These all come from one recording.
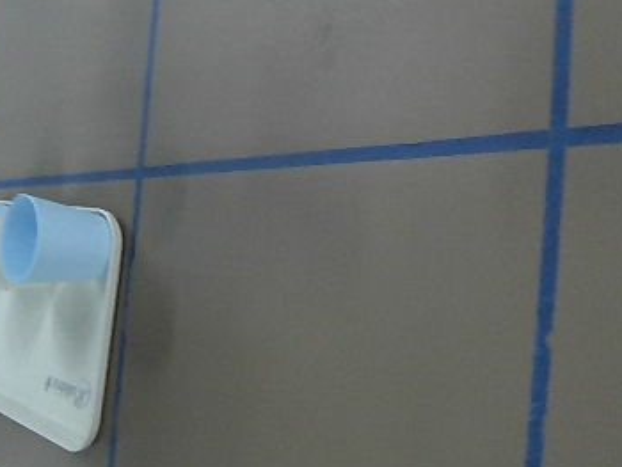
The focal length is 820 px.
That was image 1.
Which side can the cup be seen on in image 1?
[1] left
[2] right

[1]

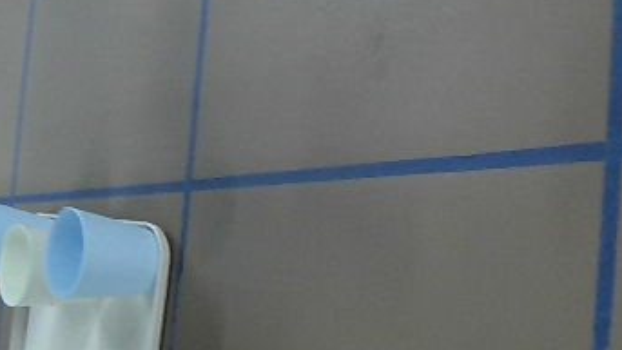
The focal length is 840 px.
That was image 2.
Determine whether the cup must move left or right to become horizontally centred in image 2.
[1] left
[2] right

[2]

